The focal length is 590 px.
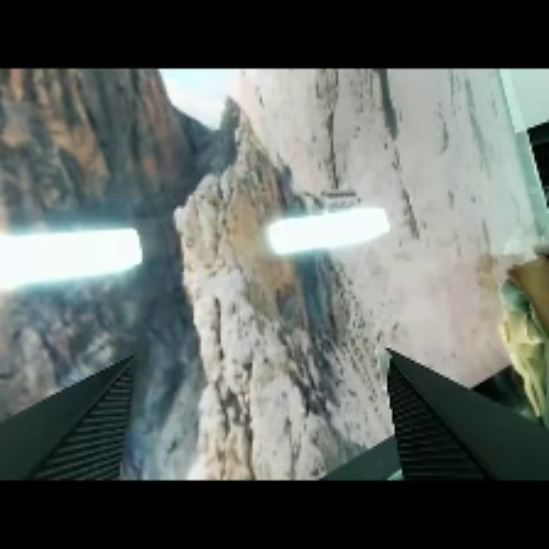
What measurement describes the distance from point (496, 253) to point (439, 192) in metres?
0.185

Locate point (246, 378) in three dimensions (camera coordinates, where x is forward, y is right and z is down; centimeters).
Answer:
(56.1, -0.9, 9.0)

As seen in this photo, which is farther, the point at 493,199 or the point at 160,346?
the point at 493,199

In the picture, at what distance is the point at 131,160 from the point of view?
0.526 meters

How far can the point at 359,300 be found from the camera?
710 mm

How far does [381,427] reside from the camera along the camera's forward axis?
2.260 feet

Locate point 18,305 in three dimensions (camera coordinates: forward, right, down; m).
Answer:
(0.432, -0.174, 0.016)

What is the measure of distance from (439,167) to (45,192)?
25.63 inches

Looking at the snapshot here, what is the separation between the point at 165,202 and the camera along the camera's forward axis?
1.783ft

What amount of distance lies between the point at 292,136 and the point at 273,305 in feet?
0.697

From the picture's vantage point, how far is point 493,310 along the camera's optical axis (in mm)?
952

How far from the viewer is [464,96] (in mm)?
1021

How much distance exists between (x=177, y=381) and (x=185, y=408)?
0.079 feet

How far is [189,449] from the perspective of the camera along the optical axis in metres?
0.502

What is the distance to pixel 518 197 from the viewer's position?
110.8 cm

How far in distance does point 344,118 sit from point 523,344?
0.465 meters

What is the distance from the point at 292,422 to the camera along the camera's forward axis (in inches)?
23.15

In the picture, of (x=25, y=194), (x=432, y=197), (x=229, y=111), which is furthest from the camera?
(x=432, y=197)

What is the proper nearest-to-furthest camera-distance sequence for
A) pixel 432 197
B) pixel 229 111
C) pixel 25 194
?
1. pixel 25 194
2. pixel 229 111
3. pixel 432 197

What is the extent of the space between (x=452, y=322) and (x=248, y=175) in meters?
0.412

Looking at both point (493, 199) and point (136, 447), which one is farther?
point (493, 199)

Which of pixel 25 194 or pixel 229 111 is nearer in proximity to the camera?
pixel 25 194

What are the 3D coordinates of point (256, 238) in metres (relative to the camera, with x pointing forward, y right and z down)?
(0.615, 0.001, -0.047)
